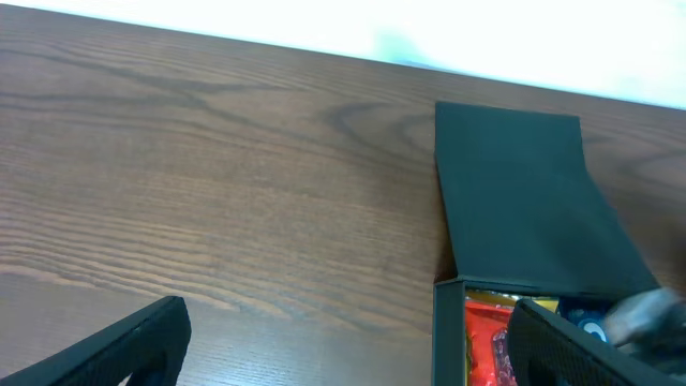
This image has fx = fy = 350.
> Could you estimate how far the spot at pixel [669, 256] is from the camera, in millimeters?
Approx. 428mm.
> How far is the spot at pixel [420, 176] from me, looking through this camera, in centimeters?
Approx. 44.2cm.
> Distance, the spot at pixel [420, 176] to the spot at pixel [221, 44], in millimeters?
Approx. 333mm.
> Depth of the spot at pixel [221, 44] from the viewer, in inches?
Approx. 19.2in.
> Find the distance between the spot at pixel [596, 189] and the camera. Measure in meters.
Approx. 0.428m.
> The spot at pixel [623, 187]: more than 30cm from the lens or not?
Yep.
